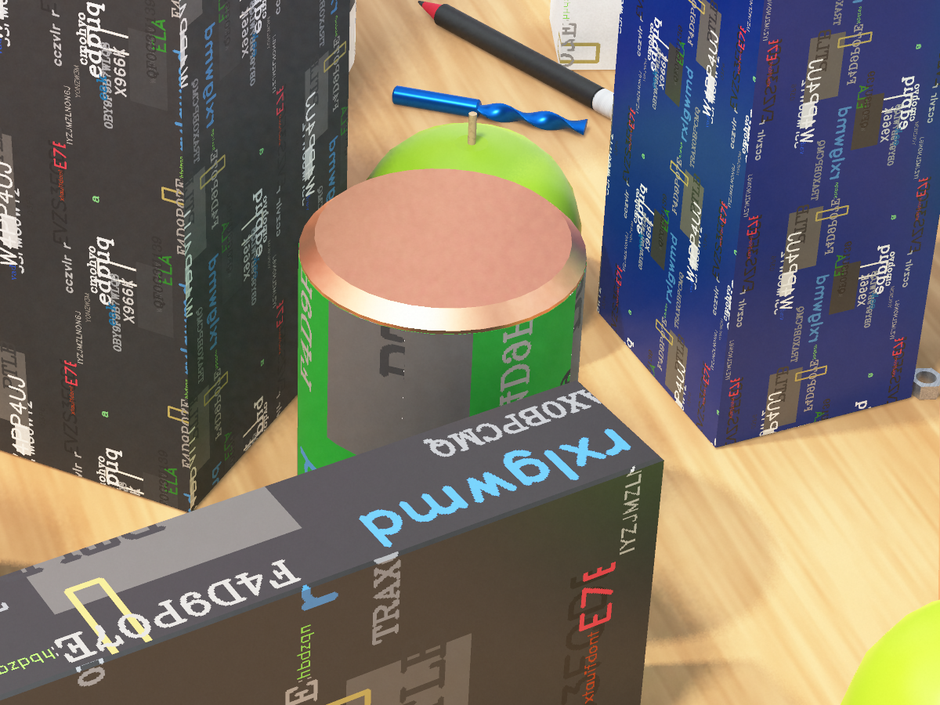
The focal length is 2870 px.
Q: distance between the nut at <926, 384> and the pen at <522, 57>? 0.23 m.
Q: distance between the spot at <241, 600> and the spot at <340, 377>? 0.10 m.
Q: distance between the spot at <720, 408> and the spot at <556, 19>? 0.24 m.
